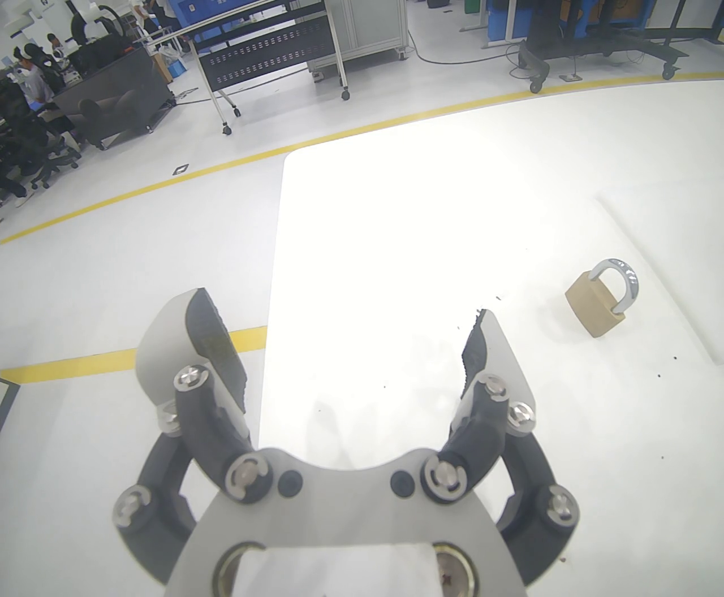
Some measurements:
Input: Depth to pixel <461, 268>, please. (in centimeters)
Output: 27.2 centimeters
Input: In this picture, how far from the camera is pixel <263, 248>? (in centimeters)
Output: 135.9 centimeters
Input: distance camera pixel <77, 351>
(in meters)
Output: 1.255 meters
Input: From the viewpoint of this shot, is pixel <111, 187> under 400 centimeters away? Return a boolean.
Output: True
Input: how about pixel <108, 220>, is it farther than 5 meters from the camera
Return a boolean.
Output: False
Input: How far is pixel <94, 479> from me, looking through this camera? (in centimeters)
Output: 88.1 centimeters
